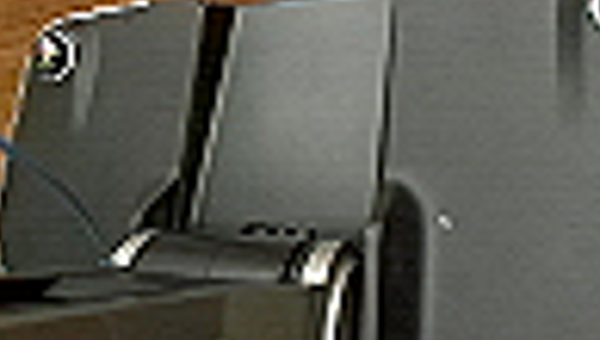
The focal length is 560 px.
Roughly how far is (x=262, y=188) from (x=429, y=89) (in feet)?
0.570

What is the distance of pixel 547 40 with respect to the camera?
1.377ft

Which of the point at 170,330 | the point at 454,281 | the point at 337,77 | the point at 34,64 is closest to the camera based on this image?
the point at 170,330

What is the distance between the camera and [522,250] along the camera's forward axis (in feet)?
1.310

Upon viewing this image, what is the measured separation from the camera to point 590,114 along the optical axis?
0.398 metres

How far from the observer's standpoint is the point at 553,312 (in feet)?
1.268

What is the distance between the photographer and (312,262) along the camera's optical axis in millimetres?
357

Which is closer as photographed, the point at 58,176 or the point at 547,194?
the point at 547,194

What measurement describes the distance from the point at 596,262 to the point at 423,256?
0.119 metres

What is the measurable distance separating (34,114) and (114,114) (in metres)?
0.107

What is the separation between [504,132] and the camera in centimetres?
41.7

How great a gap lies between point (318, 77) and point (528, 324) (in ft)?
0.915

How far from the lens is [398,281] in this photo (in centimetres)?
41.8

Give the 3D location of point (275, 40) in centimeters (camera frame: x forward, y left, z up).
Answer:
(55.5, 2.4, 12.9)

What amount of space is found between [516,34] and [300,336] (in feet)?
0.930

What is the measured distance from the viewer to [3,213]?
598mm

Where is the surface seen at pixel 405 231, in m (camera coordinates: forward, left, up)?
(0.425, -0.081, -0.047)

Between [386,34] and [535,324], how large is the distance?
277 millimetres

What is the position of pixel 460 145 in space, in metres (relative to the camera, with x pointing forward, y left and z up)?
(0.426, -0.123, 0.019)

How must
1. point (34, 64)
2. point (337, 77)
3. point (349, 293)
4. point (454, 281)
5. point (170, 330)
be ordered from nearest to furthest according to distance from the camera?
point (170, 330) < point (349, 293) < point (454, 281) < point (337, 77) < point (34, 64)

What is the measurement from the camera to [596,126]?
39.6 centimetres

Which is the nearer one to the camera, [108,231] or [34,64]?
[108,231]

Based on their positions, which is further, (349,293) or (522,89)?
(522,89)
